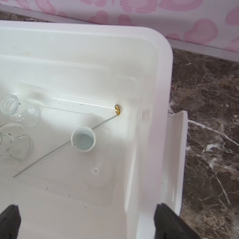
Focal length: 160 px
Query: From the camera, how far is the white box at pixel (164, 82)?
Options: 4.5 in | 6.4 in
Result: 6.4 in
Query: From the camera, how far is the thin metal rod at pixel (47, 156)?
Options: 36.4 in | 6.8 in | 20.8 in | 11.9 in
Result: 11.9 in
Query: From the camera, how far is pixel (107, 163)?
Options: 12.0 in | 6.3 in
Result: 12.0 in
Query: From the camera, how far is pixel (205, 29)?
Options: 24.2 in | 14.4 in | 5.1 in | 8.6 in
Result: 14.4 in
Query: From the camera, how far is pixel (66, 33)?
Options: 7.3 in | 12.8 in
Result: 7.3 in
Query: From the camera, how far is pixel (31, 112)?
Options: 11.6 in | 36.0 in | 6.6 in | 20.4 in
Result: 11.6 in
